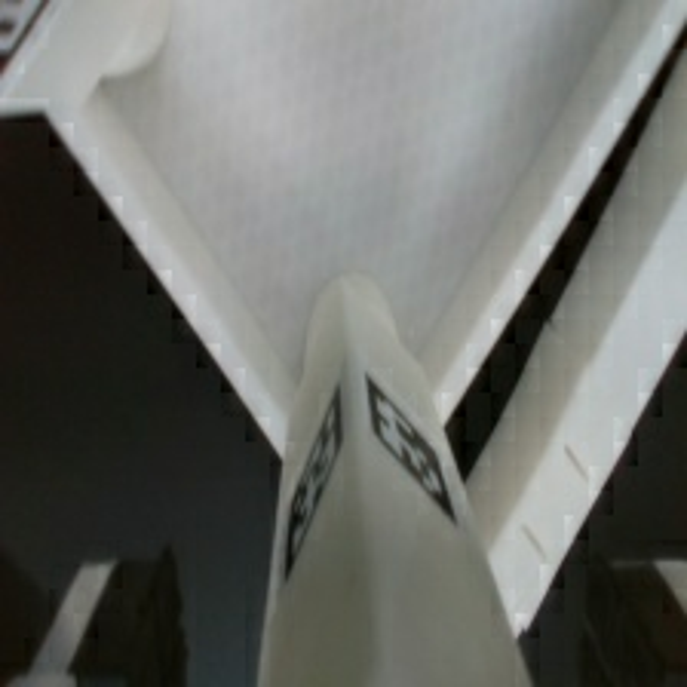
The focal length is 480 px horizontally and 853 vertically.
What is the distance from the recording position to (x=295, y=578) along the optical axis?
0.292ft

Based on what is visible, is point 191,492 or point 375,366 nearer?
point 375,366

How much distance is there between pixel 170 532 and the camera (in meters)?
0.191

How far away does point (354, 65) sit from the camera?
0.165 meters

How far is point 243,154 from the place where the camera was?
0.168 m

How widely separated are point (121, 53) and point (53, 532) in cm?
10.9

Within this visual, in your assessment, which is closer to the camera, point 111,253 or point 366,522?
point 366,522

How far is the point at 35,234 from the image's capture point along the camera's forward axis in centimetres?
17.0

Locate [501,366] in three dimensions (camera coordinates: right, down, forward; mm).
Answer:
(58, 6, 185)

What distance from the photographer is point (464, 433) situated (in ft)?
0.620

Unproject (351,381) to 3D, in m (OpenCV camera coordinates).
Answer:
(0.001, 0.005, 0.100)

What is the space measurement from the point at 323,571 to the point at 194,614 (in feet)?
0.461

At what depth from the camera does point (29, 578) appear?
19.1cm

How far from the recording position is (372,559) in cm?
6.2

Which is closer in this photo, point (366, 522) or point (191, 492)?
point (366, 522)

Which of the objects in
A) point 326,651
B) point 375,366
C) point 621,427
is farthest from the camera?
point 621,427

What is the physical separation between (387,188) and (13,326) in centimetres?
13.7

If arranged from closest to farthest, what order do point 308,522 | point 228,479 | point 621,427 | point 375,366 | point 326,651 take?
point 326,651 → point 308,522 → point 375,366 → point 621,427 → point 228,479

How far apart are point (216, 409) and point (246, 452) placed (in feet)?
0.049

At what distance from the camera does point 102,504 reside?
0.187 meters

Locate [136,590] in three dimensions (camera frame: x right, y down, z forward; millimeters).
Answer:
(-34, 23, 78)
